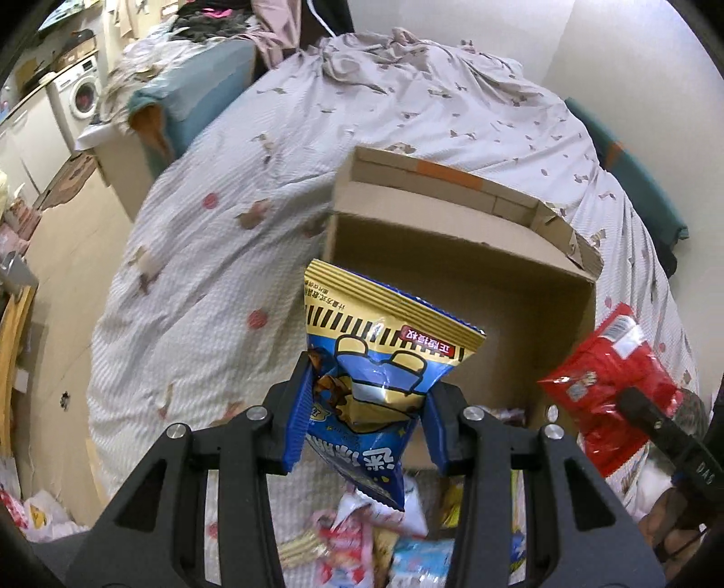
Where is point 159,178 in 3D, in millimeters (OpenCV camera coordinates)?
(-282, -154, 285)

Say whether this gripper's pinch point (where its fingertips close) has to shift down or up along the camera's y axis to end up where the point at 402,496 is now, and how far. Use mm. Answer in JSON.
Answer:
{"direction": "down", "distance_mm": 55}

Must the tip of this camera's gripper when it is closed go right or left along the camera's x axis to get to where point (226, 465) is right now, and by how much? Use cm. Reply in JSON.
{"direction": "left", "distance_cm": 3.5}

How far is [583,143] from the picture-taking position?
681 mm

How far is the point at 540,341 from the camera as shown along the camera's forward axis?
30.1cm

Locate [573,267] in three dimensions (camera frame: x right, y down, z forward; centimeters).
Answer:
(22.1, -2.3, 23.2)

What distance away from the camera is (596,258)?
23.3 centimetres

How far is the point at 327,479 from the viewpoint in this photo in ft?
0.74

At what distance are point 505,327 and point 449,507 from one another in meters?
0.22

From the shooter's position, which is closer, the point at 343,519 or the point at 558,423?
the point at 343,519

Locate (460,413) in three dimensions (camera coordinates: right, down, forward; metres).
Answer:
(0.030, 0.039, 0.078)

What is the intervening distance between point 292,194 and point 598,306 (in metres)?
0.55

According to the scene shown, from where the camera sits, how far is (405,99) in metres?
0.68

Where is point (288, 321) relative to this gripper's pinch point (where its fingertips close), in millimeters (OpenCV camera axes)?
(-83, 0, 171)

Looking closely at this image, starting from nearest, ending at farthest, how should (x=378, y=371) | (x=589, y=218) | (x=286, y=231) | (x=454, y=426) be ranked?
(x=454, y=426), (x=378, y=371), (x=286, y=231), (x=589, y=218)

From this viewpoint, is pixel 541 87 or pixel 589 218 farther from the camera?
pixel 541 87

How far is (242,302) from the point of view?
29.6 cm

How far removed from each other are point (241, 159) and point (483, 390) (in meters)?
0.45

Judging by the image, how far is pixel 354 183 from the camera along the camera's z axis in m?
0.33

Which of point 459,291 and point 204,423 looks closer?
point 204,423

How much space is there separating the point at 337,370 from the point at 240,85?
2.194ft

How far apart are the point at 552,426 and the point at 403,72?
1.02m

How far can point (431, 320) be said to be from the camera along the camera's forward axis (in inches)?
4.02

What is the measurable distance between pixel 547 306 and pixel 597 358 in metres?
0.18

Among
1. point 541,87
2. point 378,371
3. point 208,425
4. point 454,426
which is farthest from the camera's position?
point 541,87

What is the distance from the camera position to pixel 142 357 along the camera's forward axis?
24.2cm

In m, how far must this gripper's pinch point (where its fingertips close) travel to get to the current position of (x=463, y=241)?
0.14
